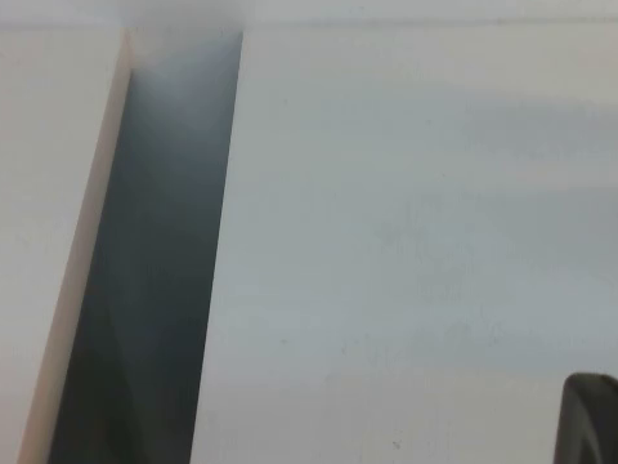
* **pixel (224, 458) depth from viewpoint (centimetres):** 29.3
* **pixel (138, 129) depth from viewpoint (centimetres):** 64.8
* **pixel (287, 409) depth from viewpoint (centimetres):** 31.0
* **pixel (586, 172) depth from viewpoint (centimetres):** 43.8
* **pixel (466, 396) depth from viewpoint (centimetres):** 31.5
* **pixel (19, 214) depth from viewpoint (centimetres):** 41.5
